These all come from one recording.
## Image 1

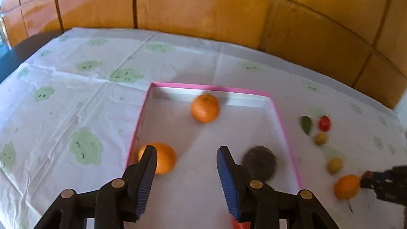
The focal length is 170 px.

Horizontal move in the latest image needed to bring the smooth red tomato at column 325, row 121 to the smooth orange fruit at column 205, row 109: left.
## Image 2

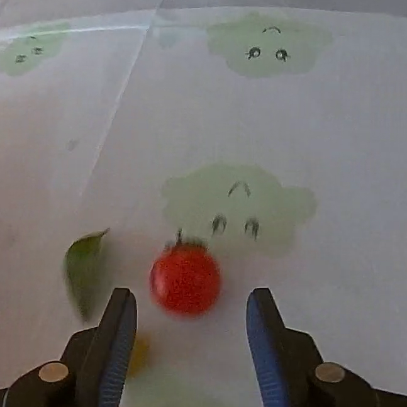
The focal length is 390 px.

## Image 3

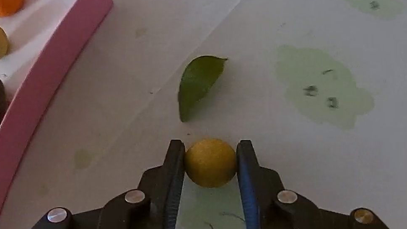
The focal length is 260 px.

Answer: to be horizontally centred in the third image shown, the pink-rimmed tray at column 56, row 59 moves right.
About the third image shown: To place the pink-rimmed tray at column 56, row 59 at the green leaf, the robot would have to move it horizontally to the right in the image.
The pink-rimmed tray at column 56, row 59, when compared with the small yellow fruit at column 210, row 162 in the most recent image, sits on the left.
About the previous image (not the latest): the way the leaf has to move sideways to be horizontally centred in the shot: right.
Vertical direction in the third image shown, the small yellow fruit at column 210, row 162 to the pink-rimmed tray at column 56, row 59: up.
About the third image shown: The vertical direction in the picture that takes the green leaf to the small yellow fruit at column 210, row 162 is down.
